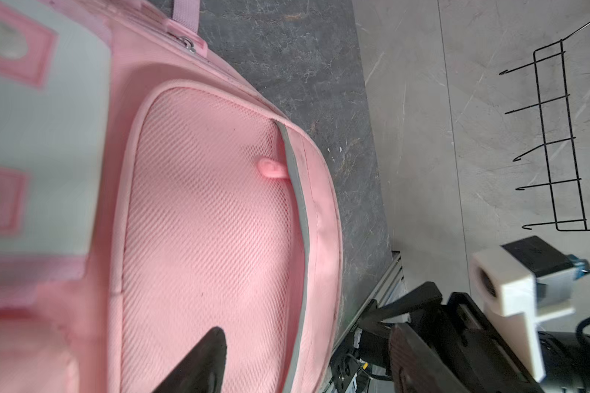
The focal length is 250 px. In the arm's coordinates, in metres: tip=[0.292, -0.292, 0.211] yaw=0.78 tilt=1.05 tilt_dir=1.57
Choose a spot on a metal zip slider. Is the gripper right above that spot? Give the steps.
Metal zip slider: pixel (182, 39)
Where the gripper would land: (182, 308)
Gap right in the image ≈ -0.010 m
Gap up in the image ≈ 0.183 m
Image right, in the arm's axes = (cos(yaw), sin(yaw)) = (cos(0.78), sin(0.78)) = (0.711, 0.703)
Image up, in the arm's axes = (-sin(yaw), cos(yaw)) = (-0.703, 0.711)
Move = gap right * image right + gap up * image up = -0.010 * (0.711, 0.703) + 0.183 * (-0.703, 0.711) = (-0.136, 0.123) m
Goal = tip + move = (0.292, -0.292) + (-0.136, 0.123) = (0.156, -0.169) m
Length of the move = sqrt((-0.136)^2 + 0.123^2) = 0.183 m
Lined up (within 0.02 m)? 0.183 >= 0.02, so no
